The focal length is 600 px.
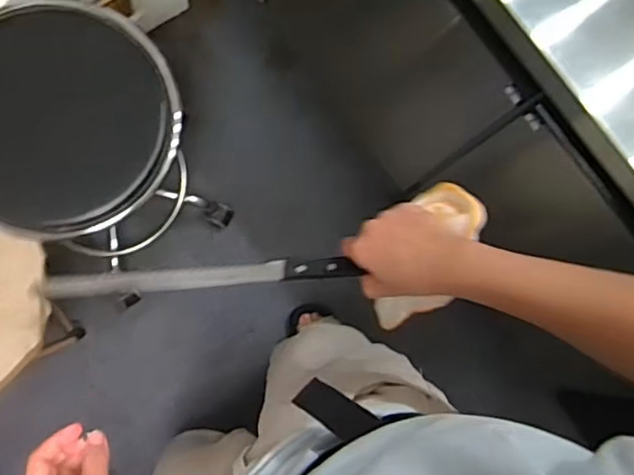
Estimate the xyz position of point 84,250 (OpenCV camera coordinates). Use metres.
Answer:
(-0.509, 0.029, 1.296)

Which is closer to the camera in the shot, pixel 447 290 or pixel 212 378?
pixel 447 290

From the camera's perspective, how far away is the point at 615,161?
0.777 meters

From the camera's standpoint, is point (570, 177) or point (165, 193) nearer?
point (570, 177)

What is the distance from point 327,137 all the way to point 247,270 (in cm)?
104.8

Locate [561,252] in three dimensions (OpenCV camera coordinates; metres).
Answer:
(0.400, 0.024, 1.000)

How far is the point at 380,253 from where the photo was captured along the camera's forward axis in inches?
20.52

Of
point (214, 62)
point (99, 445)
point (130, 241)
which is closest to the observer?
point (99, 445)

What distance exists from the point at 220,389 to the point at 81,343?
350 millimetres

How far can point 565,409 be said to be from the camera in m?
1.572

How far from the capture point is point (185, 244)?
1.393 m

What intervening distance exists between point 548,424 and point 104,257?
47.27 inches

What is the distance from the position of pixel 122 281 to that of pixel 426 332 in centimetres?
126.4

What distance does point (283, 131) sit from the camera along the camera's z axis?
1624 mm

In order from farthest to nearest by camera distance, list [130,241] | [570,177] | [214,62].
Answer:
[214,62] → [130,241] → [570,177]

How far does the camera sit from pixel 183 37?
1.566 m

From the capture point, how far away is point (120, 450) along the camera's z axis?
1.375m

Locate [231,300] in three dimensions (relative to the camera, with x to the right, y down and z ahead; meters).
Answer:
(-0.205, 0.150, 1.428)

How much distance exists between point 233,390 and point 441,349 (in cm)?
61.6

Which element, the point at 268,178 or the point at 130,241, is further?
the point at 268,178

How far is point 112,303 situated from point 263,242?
0.452 meters

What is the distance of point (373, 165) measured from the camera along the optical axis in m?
1.547

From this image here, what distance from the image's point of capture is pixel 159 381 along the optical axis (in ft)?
4.640
